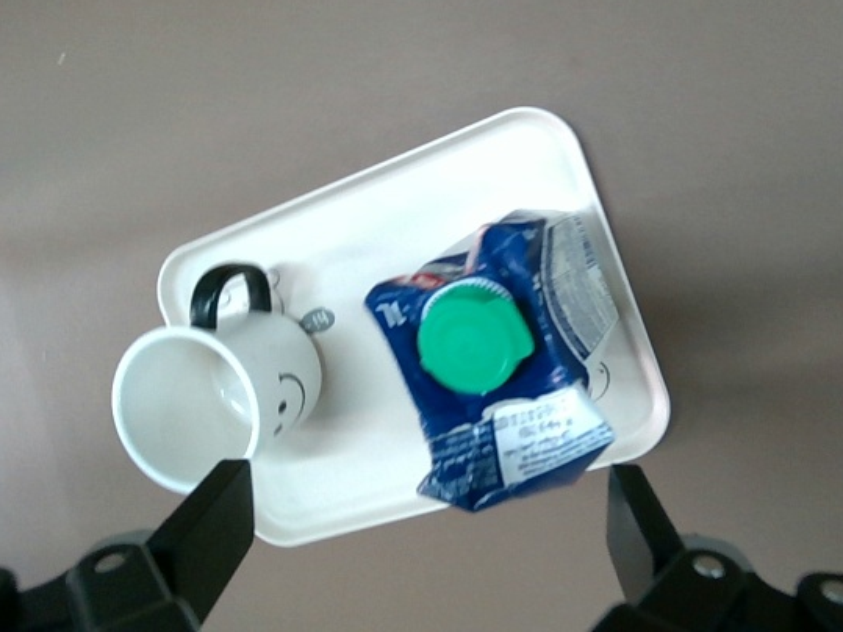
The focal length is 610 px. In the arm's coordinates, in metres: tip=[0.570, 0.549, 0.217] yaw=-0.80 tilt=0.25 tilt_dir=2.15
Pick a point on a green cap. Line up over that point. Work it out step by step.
Green cap: at (474, 335)
Spot straight below the gripper: (455, 452)
Offset right in the picture ≈ 0.007 m
Offset up in the picture ≈ 0.036 m
Picture right, in the arm's axes = (cos(yaw), sin(yaw)) = (cos(-0.80), sin(-0.80)) = (0.697, -0.717)
Picture up, in the arm's axes = (-sin(yaw), cos(yaw)) = (0.717, 0.697)
Move = offset right · picture right + offset up · picture up = 0.007 · (0.697, -0.717) + 0.036 · (0.717, 0.697) = (0.031, 0.020) m
New position = tip + move = (0.570, 0.549) + (0.031, 0.020) = (0.601, 0.569) m
Distance to move = √(0.031² + 0.020²) = 0.037 m
Lined up before moving (within 0.02 m)? 0.037 ≥ 0.02, so no
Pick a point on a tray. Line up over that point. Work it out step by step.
Tray: at (344, 474)
Spot straight below the gripper: (455, 452)
Offset right in the picture ≈ -0.136 m
Offset up in the picture ≈ -0.105 m
Picture right, in the arm's axes = (cos(yaw), sin(yaw)) = (cos(-0.80), sin(-0.80)) = (0.697, -0.717)
Picture up, in the arm's axes = (-sin(yaw), cos(yaw)) = (0.717, 0.697)
Move = offset right · picture right + offset up · picture up = -0.136 · (0.697, -0.717) + (-0.105) · (0.717, 0.697) = (-0.170, 0.024) m
New position = tip + move = (0.570, 0.549) + (-0.170, 0.024) = (0.400, 0.573) m
Distance to move = √((-0.170)² + 0.024²) = 0.172 m
Lined up before moving (within 0.02 m)? 0.172 ≥ 0.02, so no
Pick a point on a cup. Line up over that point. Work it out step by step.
Cup: at (210, 390)
Spot straight below the gripper: (455, 452)
Offset right in the picture ≈ -0.219 m
Offset up in the picture ≈ -0.042 m, ignoring height (the point only appears above the landing spot because of the viewpoint)
Picture right, in the arm's axes = (cos(yaw), sin(yaw)) = (cos(-0.80), sin(-0.80)) = (0.697, -0.717)
Picture up, in the arm's axes = (-sin(yaw), cos(yaw)) = (0.717, 0.697)
Move = offset right · picture right + offset up · picture up = -0.219 · (0.697, -0.717) + (-0.042) · (0.717, 0.697) = (-0.183, 0.128) m
New position = tip + move = (0.570, 0.549) + (-0.183, 0.128) = (0.387, 0.677) m
Distance to move = √((-0.183)² + 0.128²) = 0.223 m
Lined up before moving (within 0.02 m)? 0.223 ≥ 0.02, so no
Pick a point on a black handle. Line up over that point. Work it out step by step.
Black handle: at (207, 294)
Spot straight below the gripper: (455, 452)
Offset right in the picture ≈ -0.179 m
Offset up in the picture ≈ 0.029 m
Picture right, in the arm's axes = (cos(yaw), sin(yaw)) = (cos(-0.80), sin(-0.80)) = (0.697, -0.717)
Picture up, in the arm's axes = (-sin(yaw), cos(yaw)) = (0.717, 0.697)
Move = offset right · picture right + offset up · picture up = -0.179 · (0.697, -0.717) + 0.029 · (0.717, 0.697) = (-0.104, 0.149) m
New position = tip + move = (0.570, 0.549) + (-0.104, 0.149) = (0.466, 0.698) m
Distance to move = √((-0.104)² + 0.149²) = 0.182 m
Lined up before moving (within 0.02 m)? 0.182 ≥ 0.02, so no
